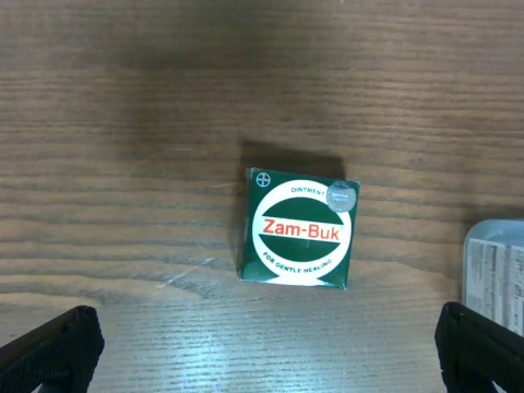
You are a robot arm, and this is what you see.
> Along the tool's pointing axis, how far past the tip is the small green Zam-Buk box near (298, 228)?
roughly 9.7 centimeters
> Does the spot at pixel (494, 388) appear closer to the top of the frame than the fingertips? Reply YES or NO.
NO
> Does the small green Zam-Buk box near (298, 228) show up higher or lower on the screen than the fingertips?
higher
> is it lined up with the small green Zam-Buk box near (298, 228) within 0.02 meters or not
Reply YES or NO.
NO
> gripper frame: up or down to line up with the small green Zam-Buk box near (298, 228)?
down
